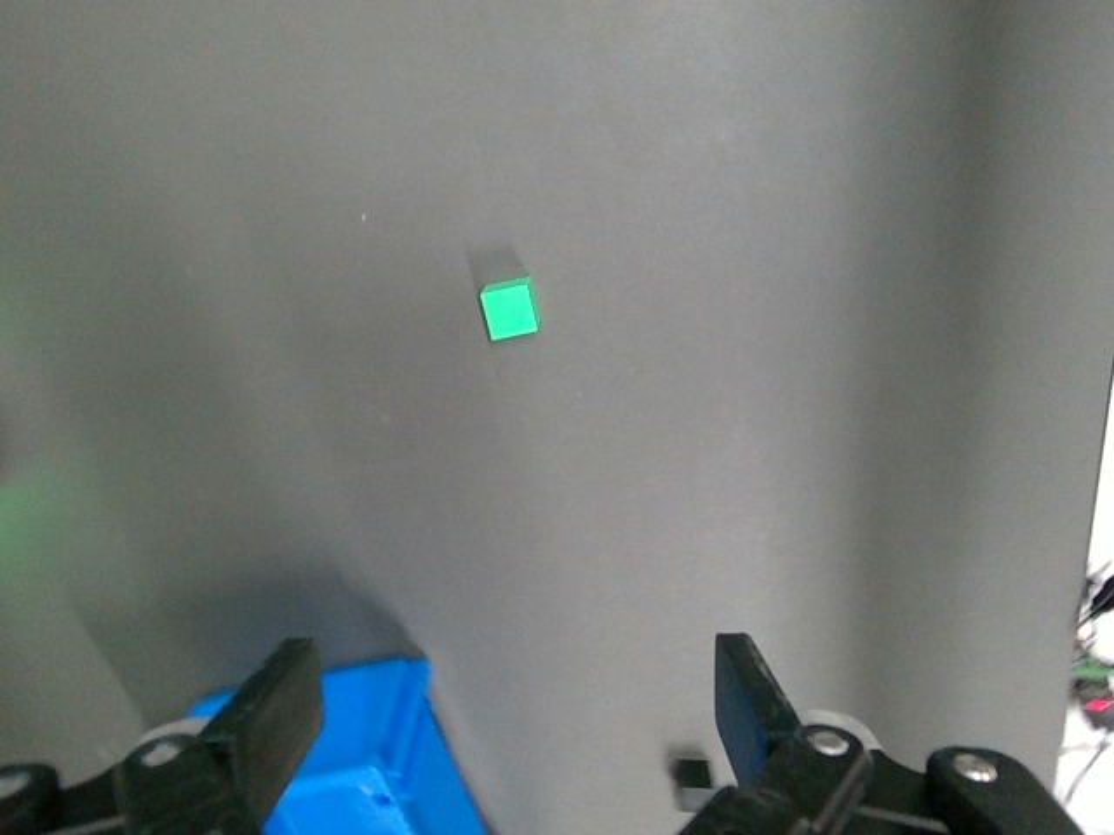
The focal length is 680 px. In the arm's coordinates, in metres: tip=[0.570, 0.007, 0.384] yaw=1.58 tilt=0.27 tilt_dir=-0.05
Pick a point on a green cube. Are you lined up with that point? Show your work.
Green cube: at (509, 305)
Where the gripper would land: (556, 329)
Offset right in the image ≈ -0.034 m
Offset up in the image ≈ 0.024 m
Image right, in the arm's axes = (cos(yaw), sin(yaw)) = (cos(1.58), sin(1.58)) = (-0.009, 1.000)
Image up, in the arm's axes = (-sin(yaw), cos(yaw)) = (-1.000, -0.009)
Move = offset right * image right + offset up * image up = -0.034 * (-0.009, 1.000) + 0.024 * (-1.000, -0.009) = (-0.024, -0.034) m
Goal = tip + move = (0.570, 0.007) + (-0.024, -0.034) = (0.546, -0.027) m
Length of the move = sqrt((-0.024)^2 + (-0.034)^2) = 0.042 m
Lined up (within 0.02 m)? 0.042 >= 0.02, so no
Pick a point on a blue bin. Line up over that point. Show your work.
Blue bin: at (376, 774)
Where the gripper would land: (556, 329)
Offset right in the image ≈ -0.139 m
Offset up in the image ≈ -0.309 m
Image right, in the arm's axes = (cos(yaw), sin(yaw)) = (cos(1.58), sin(1.58)) = (-0.009, 1.000)
Image up, in the arm's axes = (-sin(yaw), cos(yaw)) = (-1.000, -0.009)
Move = offset right * image right + offset up * image up = -0.139 * (-0.009, 1.000) + (-0.309) * (-1.000, -0.009) = (0.310, -0.136) m
Goal = tip + move = (0.570, 0.007) + (0.310, -0.136) = (0.880, -0.129) m
Length of the move = sqrt(0.310^2 + (-0.136)^2) = 0.339 m
Lined up before moving (within 0.02 m)? 0.339 >= 0.02, so no
